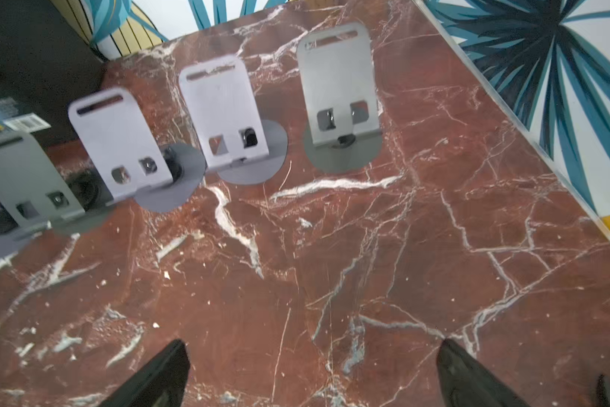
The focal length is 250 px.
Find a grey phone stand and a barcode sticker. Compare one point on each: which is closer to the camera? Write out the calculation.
Grey phone stand: at (342, 135), depth ≈ 22.1 cm
Barcode sticker: at (26, 122), depth ≈ 29.6 cm
Compare the depths: 22.1 < 29.6
Closer to the camera: grey phone stand
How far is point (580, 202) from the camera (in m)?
0.209
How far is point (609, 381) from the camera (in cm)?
15.6
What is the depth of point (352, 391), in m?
0.179
